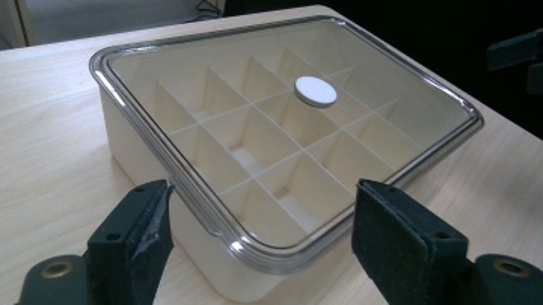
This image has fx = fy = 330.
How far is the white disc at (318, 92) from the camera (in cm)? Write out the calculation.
Actual size ≈ 3.5 cm
Endpoints: (295, 81), (334, 101)
Size in the image = √((334 - 295)² + (101 - 81)²) = 44 px
Distance from the camera = focal length × actual size / size in the image = 330 × 3.5 / 44 = 26.2 cm
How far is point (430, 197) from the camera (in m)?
0.340
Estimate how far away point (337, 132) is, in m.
0.288
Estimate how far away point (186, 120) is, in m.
0.267
